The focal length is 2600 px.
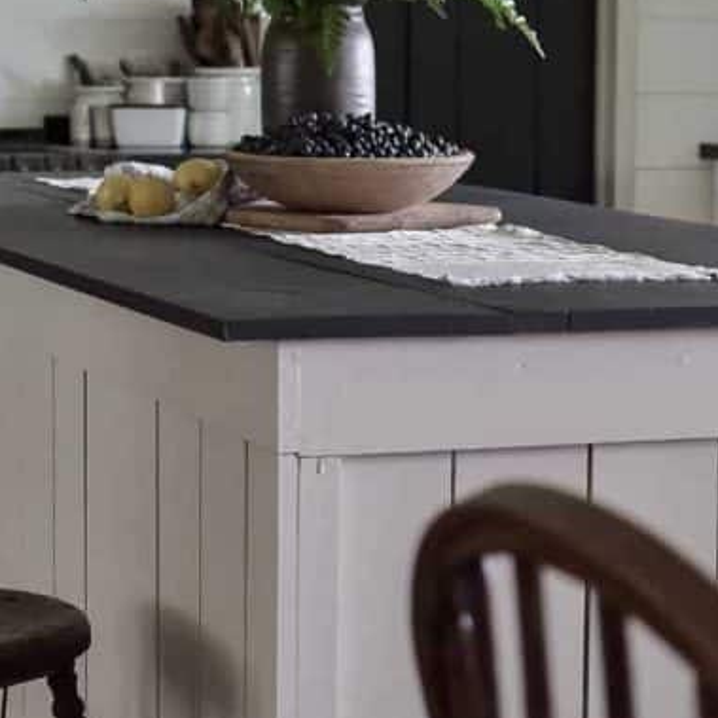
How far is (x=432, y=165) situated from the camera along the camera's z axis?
3.10m

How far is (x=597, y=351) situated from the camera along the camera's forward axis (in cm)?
229

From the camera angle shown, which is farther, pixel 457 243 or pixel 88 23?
pixel 88 23

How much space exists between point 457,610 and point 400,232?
2035 millimetres

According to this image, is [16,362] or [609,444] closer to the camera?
[609,444]

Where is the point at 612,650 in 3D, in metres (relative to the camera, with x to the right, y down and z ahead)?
(0.09, 0.10, 0.91)

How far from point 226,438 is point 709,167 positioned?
3.67 m

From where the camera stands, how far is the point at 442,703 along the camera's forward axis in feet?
3.52

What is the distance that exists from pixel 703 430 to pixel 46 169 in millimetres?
2829

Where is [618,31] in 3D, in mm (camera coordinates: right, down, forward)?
(581, -734, 5817)

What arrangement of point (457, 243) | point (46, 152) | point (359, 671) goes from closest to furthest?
point (359, 671)
point (457, 243)
point (46, 152)

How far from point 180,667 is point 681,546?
52 cm

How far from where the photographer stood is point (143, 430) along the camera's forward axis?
2.66 m

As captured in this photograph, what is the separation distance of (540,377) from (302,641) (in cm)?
31

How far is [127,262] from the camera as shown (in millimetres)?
2716

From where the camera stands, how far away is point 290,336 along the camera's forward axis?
2167 mm

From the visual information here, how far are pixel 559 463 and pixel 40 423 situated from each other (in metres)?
0.87

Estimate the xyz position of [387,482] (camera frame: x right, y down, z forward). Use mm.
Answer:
(25, 107, 2260)

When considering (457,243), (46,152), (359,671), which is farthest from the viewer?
(46,152)

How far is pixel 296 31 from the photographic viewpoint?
11.1ft

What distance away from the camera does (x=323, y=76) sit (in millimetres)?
3417

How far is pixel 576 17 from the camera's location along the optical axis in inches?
231
